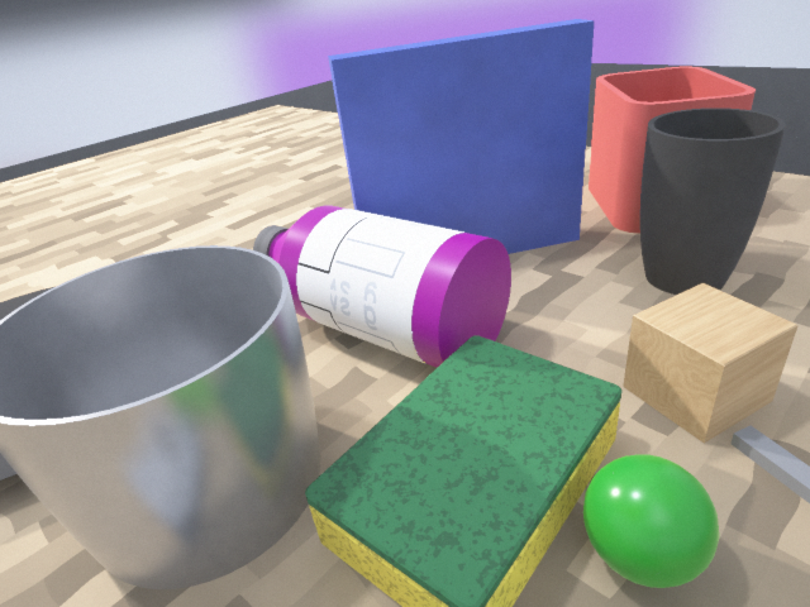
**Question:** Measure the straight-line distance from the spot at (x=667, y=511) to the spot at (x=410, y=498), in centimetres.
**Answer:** 7.8

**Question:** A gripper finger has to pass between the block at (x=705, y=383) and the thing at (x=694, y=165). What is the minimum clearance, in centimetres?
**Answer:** 4.8

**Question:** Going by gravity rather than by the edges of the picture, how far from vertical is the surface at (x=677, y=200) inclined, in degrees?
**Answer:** 2

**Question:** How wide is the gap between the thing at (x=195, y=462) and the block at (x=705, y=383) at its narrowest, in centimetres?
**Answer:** 14.0

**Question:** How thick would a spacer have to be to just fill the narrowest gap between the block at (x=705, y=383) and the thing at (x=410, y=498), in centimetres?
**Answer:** 2.7

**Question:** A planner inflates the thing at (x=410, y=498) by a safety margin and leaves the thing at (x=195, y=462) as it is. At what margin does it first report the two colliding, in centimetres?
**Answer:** 1.1

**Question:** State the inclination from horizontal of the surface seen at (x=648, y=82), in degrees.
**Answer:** 90

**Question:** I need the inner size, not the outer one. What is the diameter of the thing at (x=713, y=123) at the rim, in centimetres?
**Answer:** 5.7

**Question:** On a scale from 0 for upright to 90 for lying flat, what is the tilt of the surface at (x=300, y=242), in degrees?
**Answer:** 50

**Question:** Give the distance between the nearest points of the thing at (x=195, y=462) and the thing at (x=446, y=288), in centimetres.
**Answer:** 4.1

